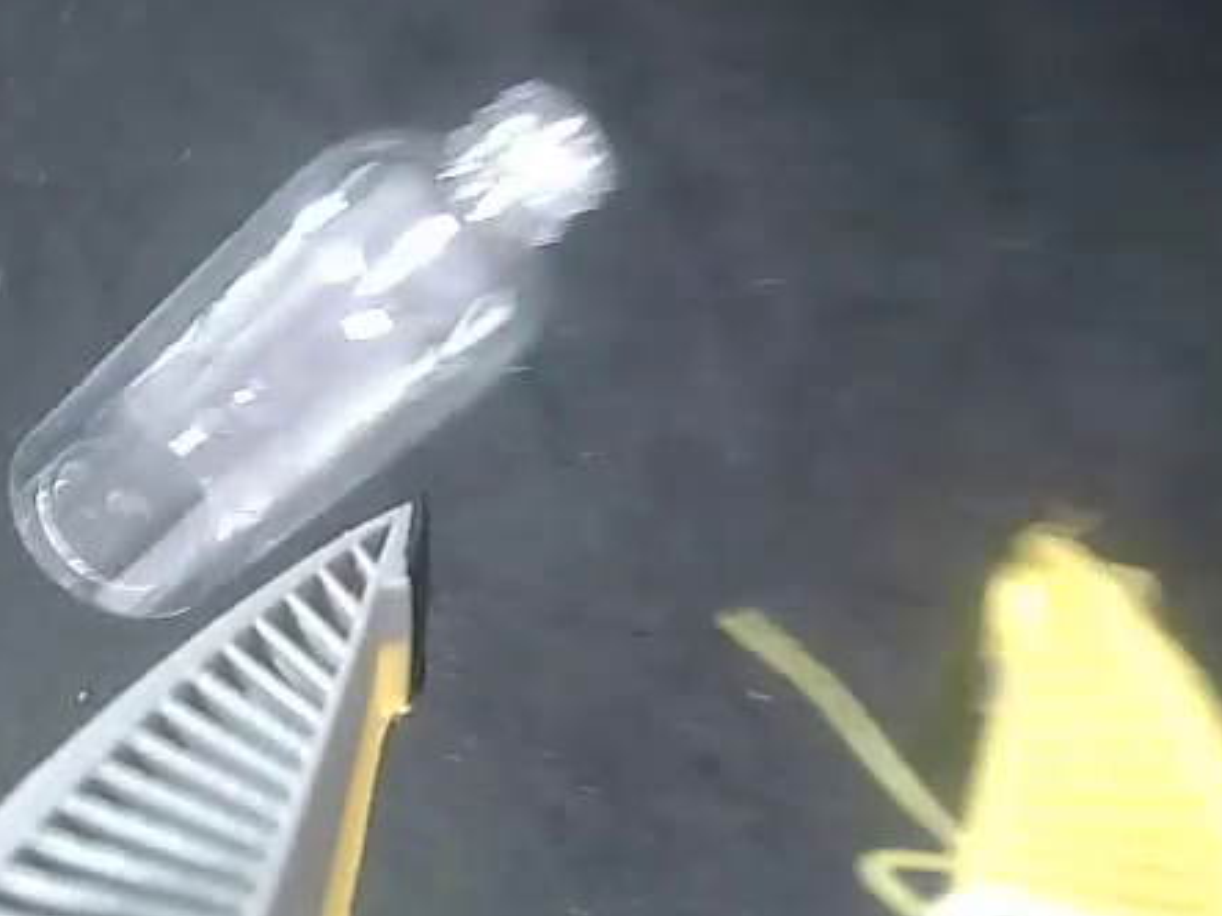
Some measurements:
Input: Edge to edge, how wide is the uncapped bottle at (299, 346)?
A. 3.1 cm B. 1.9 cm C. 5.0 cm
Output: C
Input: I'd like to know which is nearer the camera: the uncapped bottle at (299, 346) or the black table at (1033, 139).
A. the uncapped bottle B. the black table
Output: B
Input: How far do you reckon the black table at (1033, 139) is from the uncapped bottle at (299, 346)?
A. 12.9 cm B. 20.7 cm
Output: A
